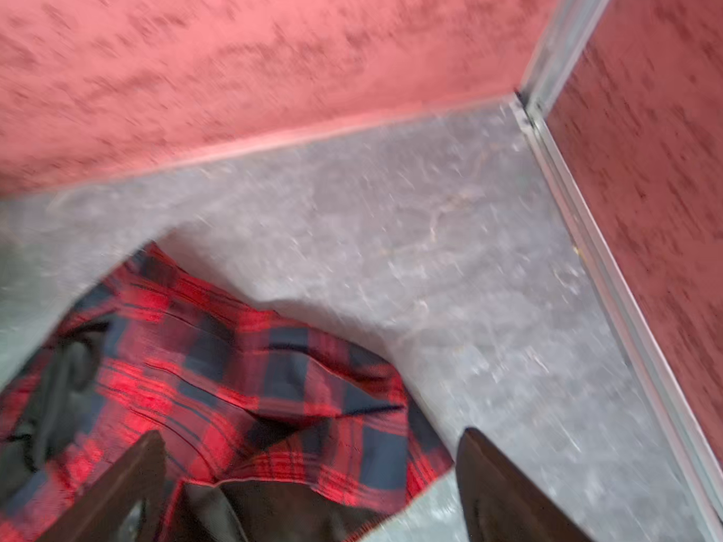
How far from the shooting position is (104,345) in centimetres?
33.6

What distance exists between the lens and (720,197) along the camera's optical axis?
0.351 metres

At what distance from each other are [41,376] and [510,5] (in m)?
0.654

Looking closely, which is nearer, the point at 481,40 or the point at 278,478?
the point at 278,478

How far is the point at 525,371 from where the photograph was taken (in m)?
0.390

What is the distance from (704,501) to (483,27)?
0.480 metres

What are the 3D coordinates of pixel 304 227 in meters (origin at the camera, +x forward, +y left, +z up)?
(0.453, 0.076, 0.053)

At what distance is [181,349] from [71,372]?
0.135m

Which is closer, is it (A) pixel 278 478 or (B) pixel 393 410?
(A) pixel 278 478

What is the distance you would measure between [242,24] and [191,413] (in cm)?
38.4

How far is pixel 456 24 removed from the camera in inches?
16.94

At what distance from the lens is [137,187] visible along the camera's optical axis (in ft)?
1.585

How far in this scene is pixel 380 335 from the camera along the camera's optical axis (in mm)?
404

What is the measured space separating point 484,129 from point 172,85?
411 millimetres

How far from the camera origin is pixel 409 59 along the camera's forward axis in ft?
1.494

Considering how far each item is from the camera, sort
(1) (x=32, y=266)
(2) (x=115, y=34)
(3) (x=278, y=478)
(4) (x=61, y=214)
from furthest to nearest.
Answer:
(4) (x=61, y=214) > (1) (x=32, y=266) > (2) (x=115, y=34) > (3) (x=278, y=478)

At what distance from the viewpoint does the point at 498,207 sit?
0.455m

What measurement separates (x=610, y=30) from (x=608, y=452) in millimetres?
403

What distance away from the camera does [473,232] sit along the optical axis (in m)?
0.445

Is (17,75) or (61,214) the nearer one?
(17,75)

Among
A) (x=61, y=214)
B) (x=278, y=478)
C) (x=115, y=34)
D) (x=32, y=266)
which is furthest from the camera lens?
(x=61, y=214)

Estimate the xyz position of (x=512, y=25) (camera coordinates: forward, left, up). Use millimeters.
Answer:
(450, -178, 279)

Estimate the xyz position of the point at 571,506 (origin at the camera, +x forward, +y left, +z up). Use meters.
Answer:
(0.351, -0.174, -0.188)
